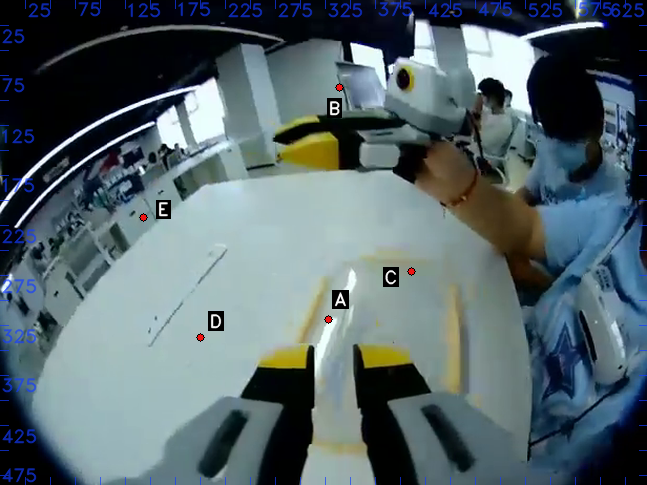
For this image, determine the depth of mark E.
Roughly 166.9 cm.
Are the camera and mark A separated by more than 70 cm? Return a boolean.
False
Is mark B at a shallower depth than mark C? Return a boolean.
False
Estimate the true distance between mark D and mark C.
Roughly 35.7 cm.
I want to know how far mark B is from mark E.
Roughly 409.2 cm.
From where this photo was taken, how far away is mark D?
Roughly 29.5 cm.
